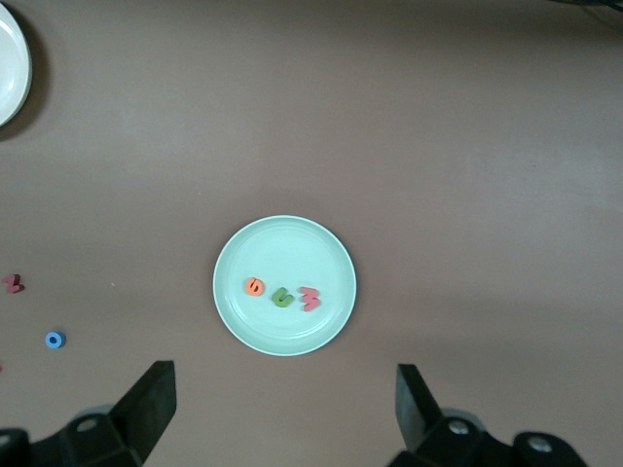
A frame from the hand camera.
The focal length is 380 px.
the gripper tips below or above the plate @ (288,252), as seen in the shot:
below
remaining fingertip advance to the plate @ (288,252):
0.373 m
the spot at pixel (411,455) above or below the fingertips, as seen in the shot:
below
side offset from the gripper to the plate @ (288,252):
0.022 m left
